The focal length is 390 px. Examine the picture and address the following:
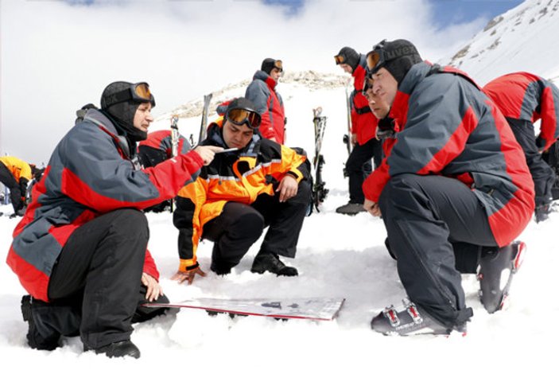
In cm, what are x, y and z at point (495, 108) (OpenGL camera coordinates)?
(104, 37, -187)

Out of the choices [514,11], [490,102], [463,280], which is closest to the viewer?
[490,102]

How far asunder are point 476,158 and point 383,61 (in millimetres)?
662

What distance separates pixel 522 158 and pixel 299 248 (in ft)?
6.60

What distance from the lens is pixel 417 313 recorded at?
1678 millimetres

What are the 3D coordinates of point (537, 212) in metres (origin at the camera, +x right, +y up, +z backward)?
(2.25, -0.24, -3.38)

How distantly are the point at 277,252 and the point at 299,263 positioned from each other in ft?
0.88

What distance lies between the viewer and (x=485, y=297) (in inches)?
76.6

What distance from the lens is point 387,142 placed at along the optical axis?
2.53m

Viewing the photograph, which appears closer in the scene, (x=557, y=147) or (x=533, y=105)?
(x=533, y=105)

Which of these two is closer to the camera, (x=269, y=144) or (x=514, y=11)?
(x=269, y=144)

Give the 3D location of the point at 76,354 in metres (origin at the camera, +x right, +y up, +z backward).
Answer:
(-0.86, -0.72, -1.64)

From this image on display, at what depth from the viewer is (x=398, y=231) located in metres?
1.73

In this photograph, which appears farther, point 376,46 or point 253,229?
point 253,229

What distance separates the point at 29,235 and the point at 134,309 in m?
0.57

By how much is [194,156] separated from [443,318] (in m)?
1.35

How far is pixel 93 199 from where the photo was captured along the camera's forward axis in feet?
5.57

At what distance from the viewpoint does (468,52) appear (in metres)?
61.6

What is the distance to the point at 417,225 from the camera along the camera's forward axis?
1692mm

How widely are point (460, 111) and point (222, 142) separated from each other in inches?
67.4

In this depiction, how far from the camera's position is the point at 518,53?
142ft

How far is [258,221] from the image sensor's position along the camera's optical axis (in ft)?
9.04

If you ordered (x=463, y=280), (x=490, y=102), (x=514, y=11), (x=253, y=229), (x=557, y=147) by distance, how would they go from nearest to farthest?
(x=490, y=102) → (x=463, y=280) → (x=253, y=229) → (x=557, y=147) → (x=514, y=11)
